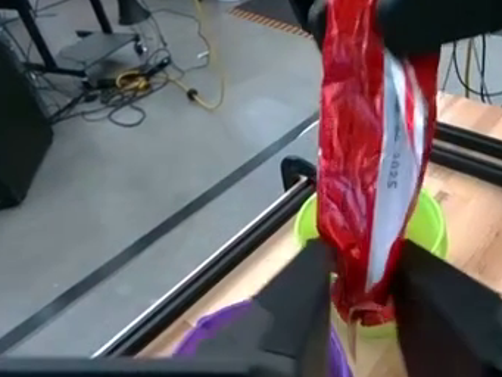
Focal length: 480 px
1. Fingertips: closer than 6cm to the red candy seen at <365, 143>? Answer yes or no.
Yes
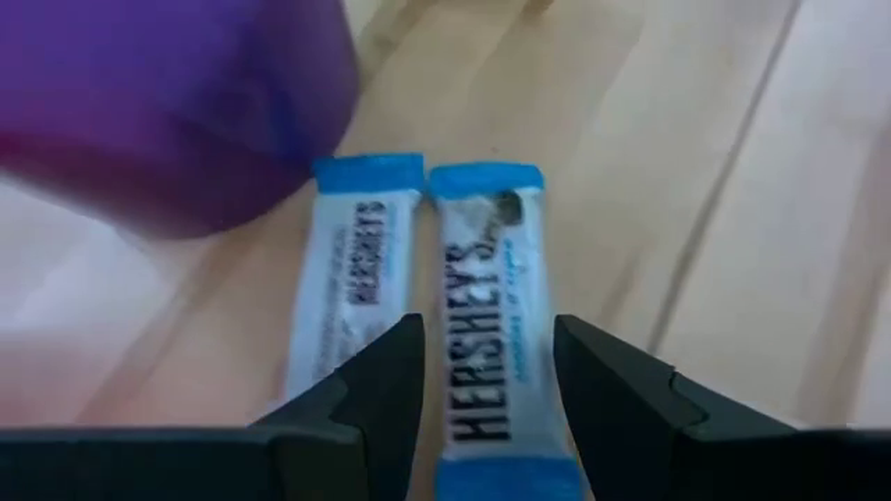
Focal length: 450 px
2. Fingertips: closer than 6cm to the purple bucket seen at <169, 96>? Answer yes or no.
No
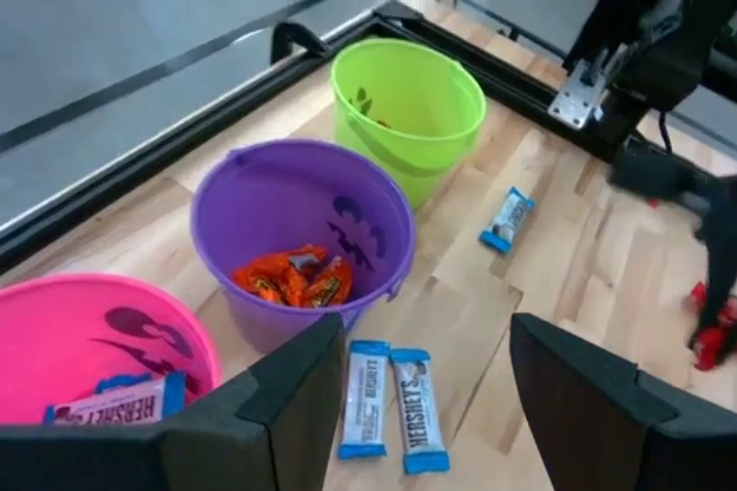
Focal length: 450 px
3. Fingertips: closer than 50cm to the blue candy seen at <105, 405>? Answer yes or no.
Yes
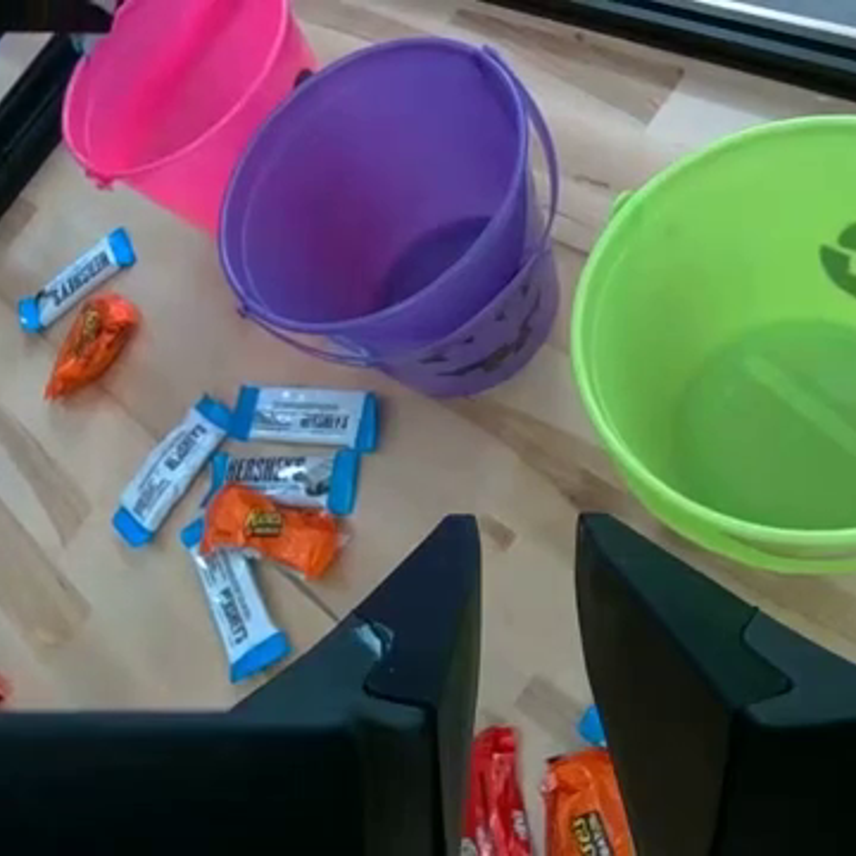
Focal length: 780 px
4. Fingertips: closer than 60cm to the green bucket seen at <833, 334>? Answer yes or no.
Yes
